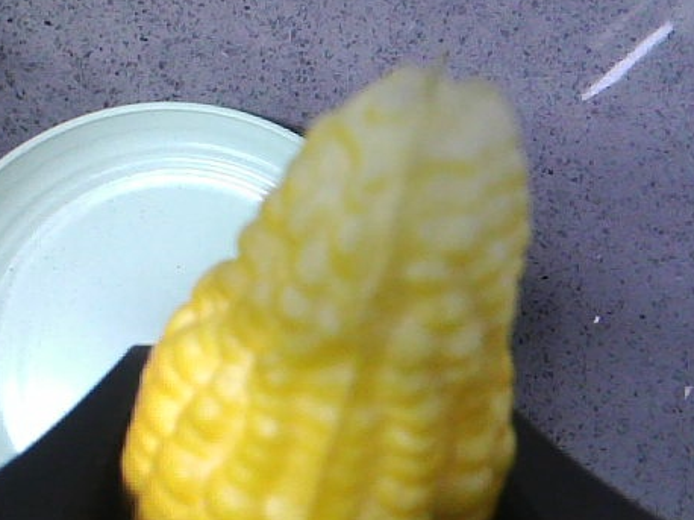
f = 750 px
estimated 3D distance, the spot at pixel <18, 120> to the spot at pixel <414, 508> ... 28.7 cm
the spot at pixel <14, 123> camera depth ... 30.7 cm
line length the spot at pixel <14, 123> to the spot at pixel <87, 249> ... 6.6 cm
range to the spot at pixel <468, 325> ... 7.8 cm
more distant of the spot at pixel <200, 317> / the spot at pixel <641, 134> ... the spot at pixel <641, 134>
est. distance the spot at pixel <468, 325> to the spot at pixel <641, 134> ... 29.9 cm
